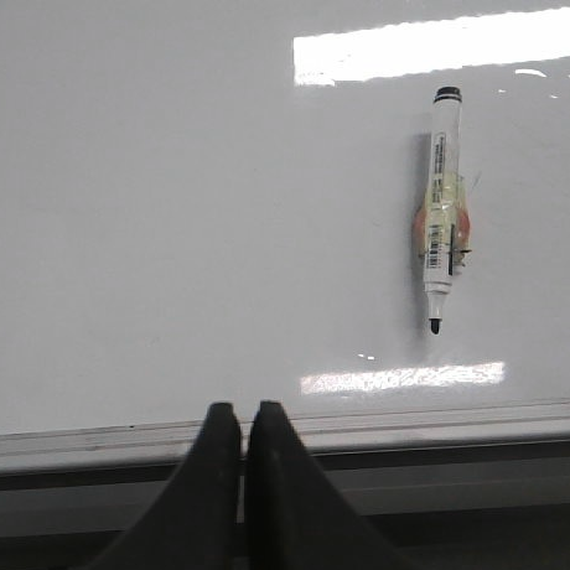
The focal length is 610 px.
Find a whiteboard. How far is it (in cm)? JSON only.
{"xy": [122, 222], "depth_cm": 35.4}
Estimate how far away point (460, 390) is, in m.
0.326
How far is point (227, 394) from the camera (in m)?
0.326
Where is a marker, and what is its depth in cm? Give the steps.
Position in the image: (440, 222)
Edges: (442, 88), (442, 307)
Size in the image = 307 - 88 = 219 px
Actual size ≈ 12.5 cm
Depth = focal length × actual size / size in the image = 610 × 12.5 / 219 = 34.8 cm
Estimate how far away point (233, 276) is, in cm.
34.3
